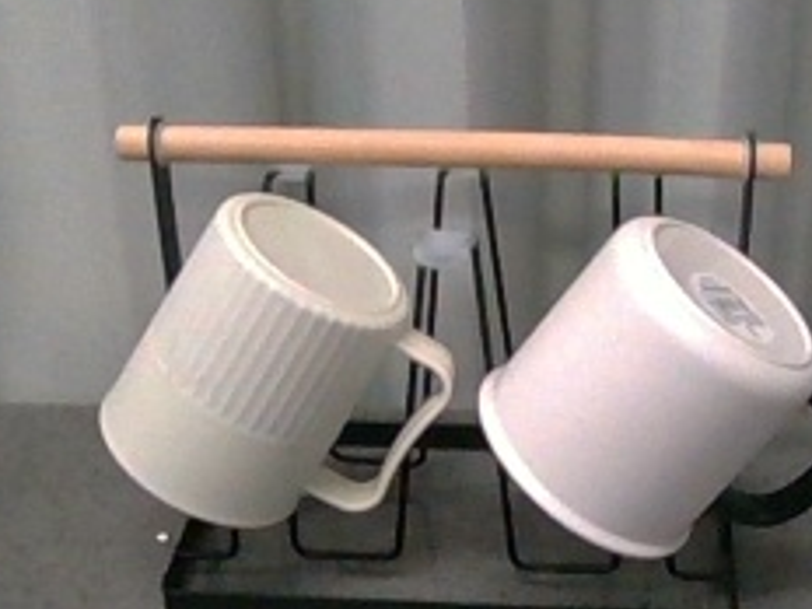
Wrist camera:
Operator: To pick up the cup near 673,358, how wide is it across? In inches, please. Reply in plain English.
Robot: Roughly 4.4 in.
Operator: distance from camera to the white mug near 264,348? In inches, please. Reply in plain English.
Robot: I'd estimate 18.3 in.
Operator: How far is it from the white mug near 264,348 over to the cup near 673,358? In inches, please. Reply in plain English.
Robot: About 5.3 in.
